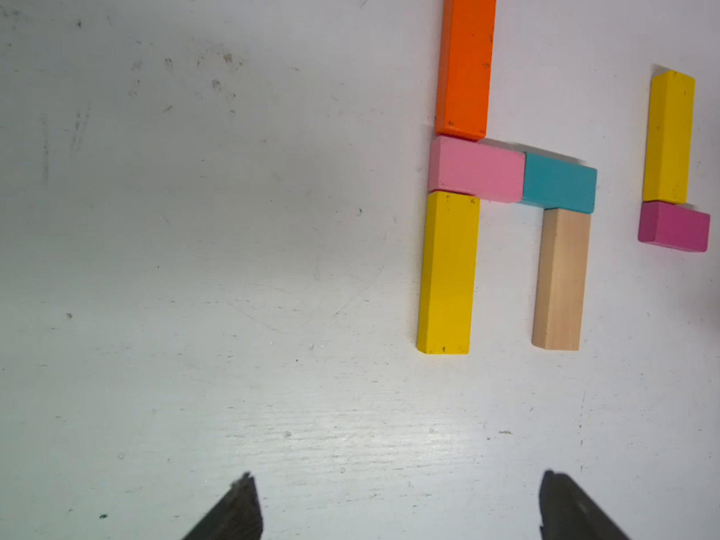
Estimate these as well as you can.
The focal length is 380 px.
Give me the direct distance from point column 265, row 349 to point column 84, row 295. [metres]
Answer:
0.084 m
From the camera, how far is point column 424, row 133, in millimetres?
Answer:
227 mm
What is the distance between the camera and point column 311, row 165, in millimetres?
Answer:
214 mm
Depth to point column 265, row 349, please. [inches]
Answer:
8.3 in
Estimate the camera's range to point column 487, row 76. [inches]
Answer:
8.7 in
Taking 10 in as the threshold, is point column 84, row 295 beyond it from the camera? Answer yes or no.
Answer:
no
